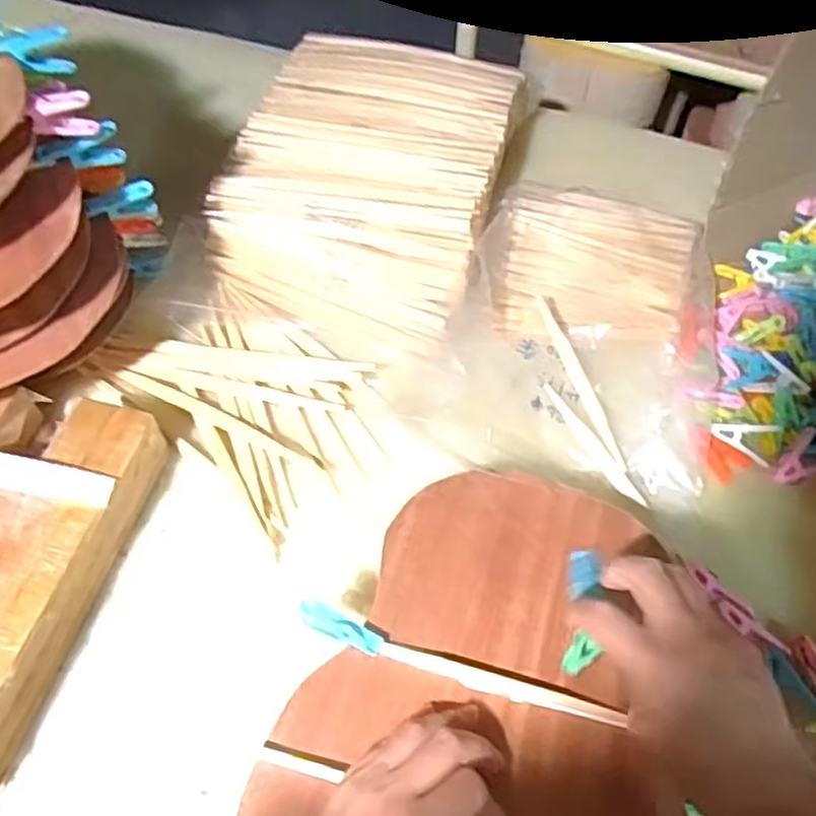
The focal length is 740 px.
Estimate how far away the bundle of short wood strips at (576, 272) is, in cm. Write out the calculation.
Endpoints: (479, 257), (692, 257)
Physical size ≈ 20.3 cm
Size in pixels = 692 − 479 = 213 px
Distance = focal length × physical size / size in pixels = 740 × 20.3 / 213 = 70.5 cm
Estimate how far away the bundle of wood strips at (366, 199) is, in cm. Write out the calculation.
Endpoints: (446, 53), (339, 355)
Physical size ≈ 31.8 cm
Size in pixels = √((446 − 339)² + (355 − 53)²) = 320 px
Distance = focal length × physical size / size in pixels = 740 × 31.8 / 320 = 73.5 cm
